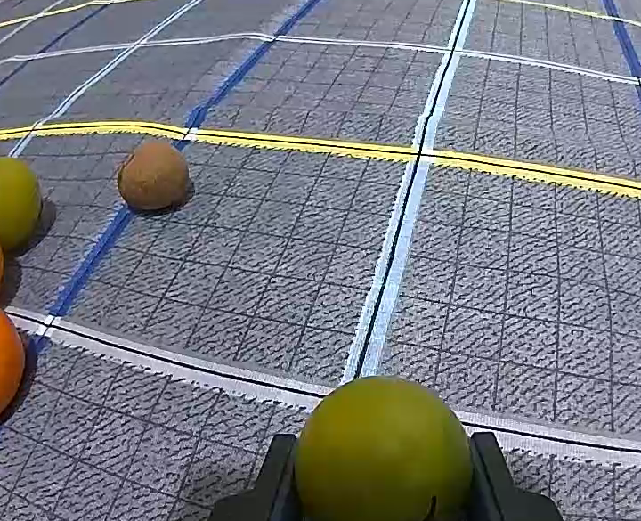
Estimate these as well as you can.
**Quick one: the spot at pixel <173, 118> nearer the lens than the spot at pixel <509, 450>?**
nope

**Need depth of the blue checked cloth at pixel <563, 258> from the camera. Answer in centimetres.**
16.4 centimetres

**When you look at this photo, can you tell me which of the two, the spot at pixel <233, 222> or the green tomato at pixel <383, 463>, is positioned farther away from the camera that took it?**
the spot at pixel <233, 222>

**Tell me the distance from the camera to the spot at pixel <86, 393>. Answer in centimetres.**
14.8 centimetres

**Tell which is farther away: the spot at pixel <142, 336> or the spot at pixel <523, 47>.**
the spot at pixel <523, 47>

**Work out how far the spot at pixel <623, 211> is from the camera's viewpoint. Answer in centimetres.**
17.8 centimetres

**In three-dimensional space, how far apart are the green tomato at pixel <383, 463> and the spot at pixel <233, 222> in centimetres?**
12.1 centimetres

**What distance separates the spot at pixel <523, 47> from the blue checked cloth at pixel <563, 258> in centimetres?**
17.2 centimetres

